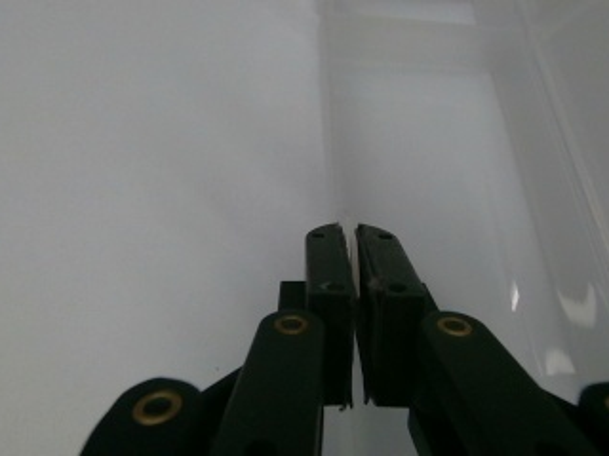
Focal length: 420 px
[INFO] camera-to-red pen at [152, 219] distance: No red pen in view
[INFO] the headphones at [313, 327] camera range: No headphones in this image
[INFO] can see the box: Yes
